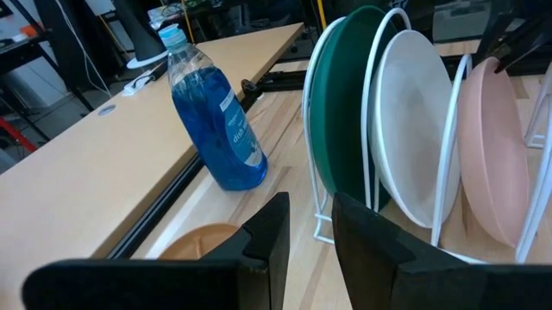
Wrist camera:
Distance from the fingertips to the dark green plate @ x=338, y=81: 19.1cm.
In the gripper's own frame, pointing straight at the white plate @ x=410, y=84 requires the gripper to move up.
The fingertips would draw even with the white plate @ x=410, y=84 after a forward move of 23.2cm.
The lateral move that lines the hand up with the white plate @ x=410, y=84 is 14.1cm right.
